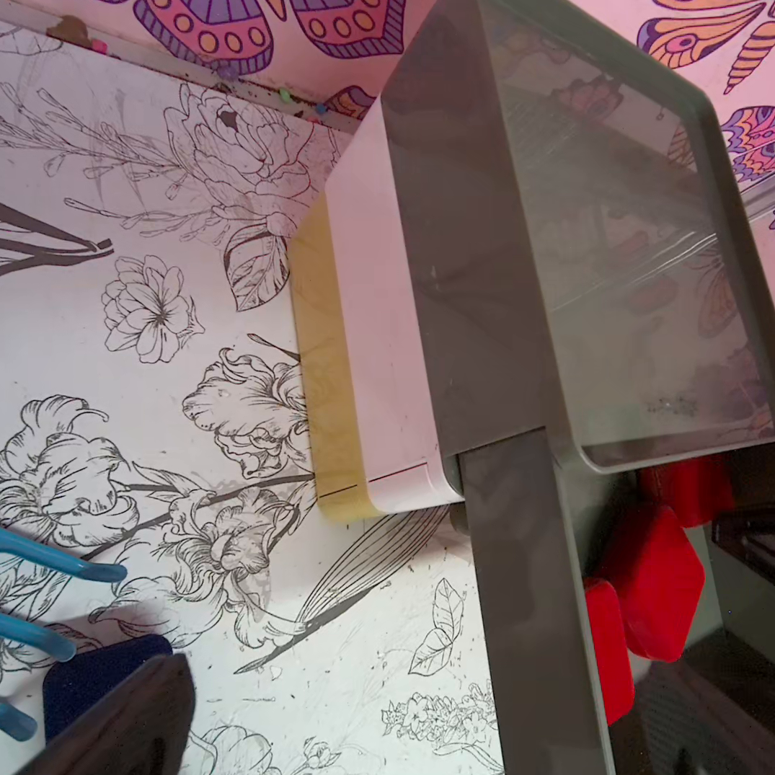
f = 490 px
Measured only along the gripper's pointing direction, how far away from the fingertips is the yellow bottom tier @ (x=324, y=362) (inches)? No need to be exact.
Around 9 in
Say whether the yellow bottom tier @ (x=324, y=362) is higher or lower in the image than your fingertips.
Higher
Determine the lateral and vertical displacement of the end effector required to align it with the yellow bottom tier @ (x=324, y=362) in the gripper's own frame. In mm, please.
Left by 62 mm and down by 26 mm
